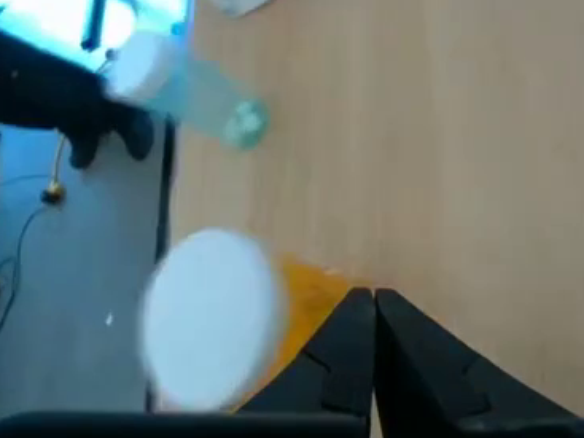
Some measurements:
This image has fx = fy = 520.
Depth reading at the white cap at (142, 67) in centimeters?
18.9 cm

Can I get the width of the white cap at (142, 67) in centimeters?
3.0 cm

